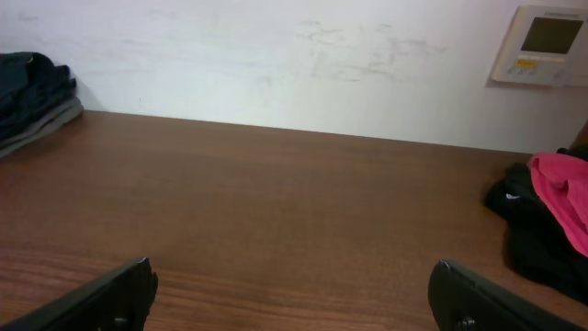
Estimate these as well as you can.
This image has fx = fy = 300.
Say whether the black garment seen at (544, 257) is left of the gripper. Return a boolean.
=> False
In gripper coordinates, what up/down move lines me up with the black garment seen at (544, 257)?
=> Down by 167mm
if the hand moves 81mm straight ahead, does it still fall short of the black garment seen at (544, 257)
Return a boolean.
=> True
